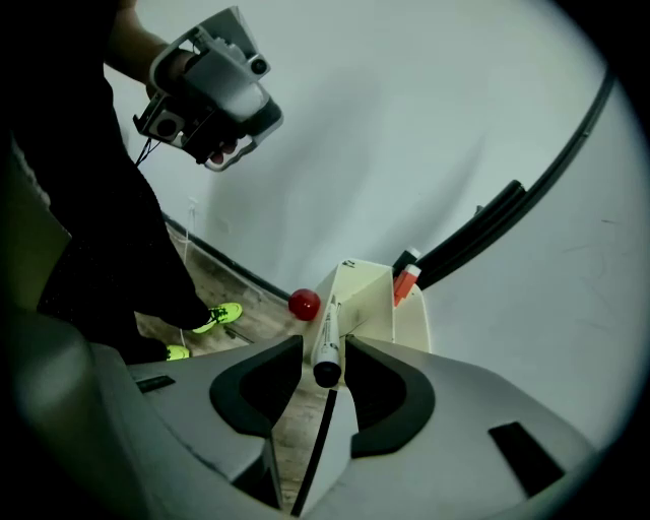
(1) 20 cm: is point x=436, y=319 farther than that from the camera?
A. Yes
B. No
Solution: B. No
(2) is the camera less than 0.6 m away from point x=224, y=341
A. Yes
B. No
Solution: B. No
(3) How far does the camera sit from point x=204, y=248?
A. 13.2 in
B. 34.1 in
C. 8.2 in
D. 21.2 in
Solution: B. 34.1 in
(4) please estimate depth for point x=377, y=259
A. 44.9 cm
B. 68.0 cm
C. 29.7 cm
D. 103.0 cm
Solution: B. 68.0 cm
